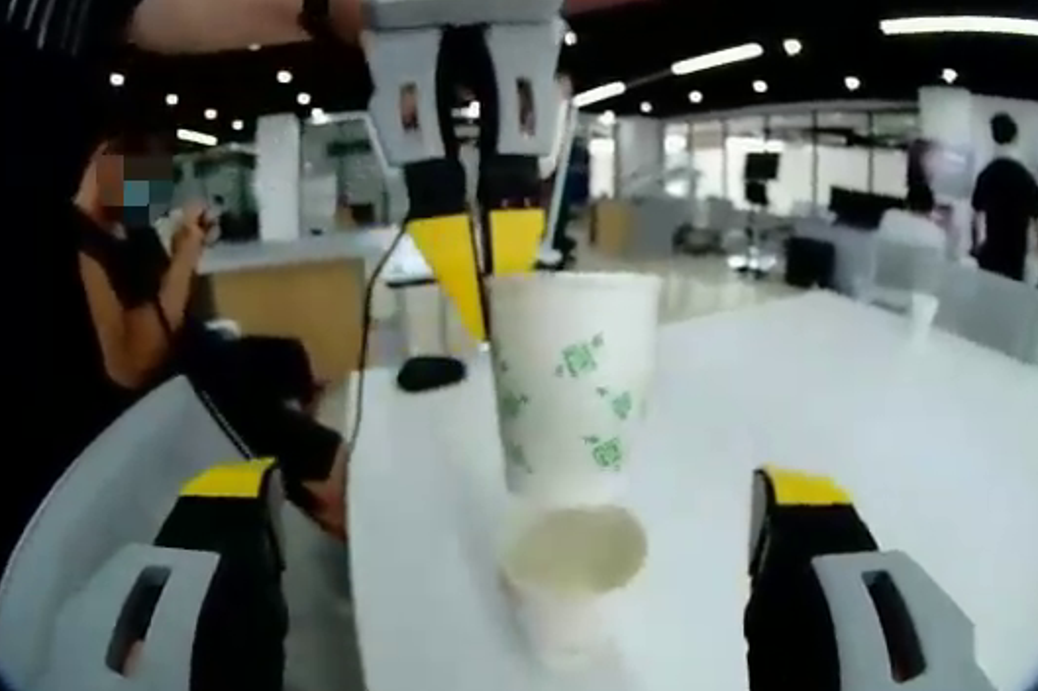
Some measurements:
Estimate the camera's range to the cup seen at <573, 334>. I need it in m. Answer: 0.131 m
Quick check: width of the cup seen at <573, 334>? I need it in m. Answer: 0.055 m
